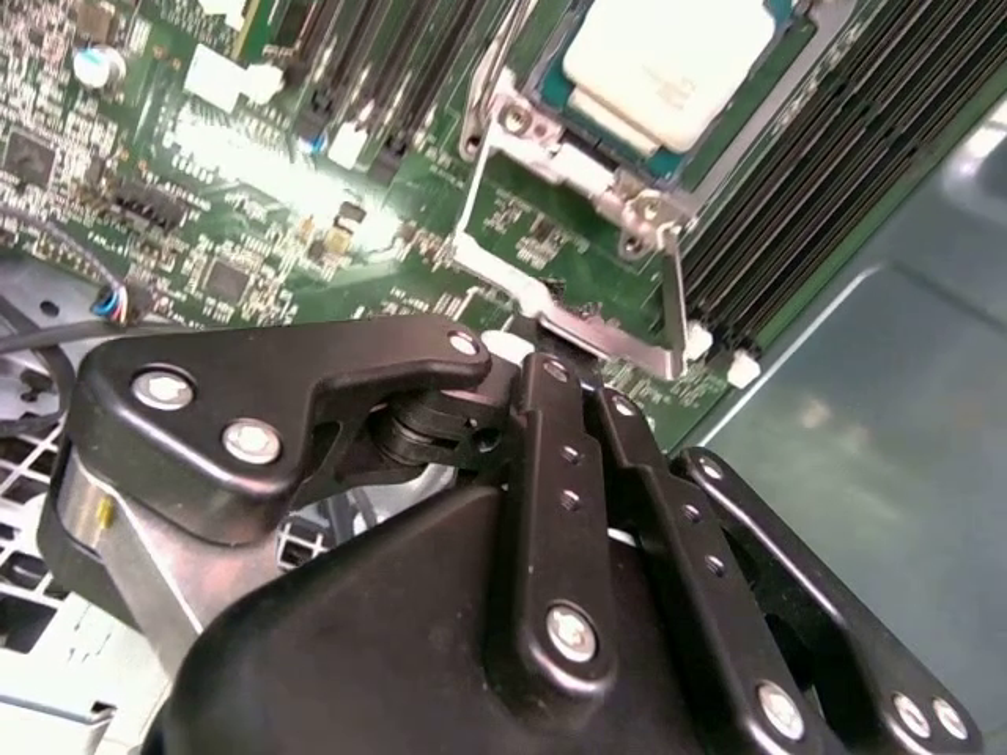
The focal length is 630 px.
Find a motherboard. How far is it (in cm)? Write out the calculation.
Pixel: (677, 164)
Opposite edges: (59, 224), (877, 224)
Size in the image = 877 − 59 = 818 px
Physical size ≈ 24.3 cm
Depth = focal length × physical size / size in the image = 630 × 24.3 / 818 = 18.7 cm
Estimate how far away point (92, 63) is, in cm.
15.1
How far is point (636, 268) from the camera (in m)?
0.194
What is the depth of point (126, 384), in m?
0.068
